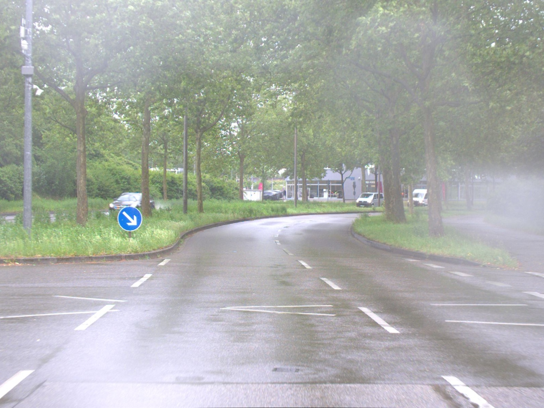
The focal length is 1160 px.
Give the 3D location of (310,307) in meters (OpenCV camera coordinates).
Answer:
(0.52, 1.37, 15.49)

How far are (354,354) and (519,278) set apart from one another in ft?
38.4

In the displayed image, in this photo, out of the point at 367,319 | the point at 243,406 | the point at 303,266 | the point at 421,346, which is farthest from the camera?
the point at 303,266

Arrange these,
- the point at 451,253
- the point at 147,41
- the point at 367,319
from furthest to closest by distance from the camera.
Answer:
the point at 147,41, the point at 451,253, the point at 367,319

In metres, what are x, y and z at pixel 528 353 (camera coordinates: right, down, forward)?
(2.51, 1.45, 11.37)

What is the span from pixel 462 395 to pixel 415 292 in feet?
30.3

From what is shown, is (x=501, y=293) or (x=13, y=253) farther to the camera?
(x=13, y=253)

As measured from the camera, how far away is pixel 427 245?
32357mm

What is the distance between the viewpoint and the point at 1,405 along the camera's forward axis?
8.18m

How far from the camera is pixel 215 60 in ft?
136

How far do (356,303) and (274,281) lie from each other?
4.20 metres

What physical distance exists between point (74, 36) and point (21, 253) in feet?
51.0

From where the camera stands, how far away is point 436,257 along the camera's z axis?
30.6m

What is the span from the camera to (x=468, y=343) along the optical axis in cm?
1203

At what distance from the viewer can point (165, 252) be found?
2753 centimetres

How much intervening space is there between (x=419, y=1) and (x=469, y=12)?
6.93 feet

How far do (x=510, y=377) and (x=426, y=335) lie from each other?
2.85m

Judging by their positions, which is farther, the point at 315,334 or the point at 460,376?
the point at 315,334

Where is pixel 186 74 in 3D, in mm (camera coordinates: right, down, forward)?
(-2915, -4372, 39655)

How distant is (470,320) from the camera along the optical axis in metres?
14.3

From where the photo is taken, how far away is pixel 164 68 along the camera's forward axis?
130 feet

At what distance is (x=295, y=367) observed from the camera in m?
10.1

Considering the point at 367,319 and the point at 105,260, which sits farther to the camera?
the point at 105,260
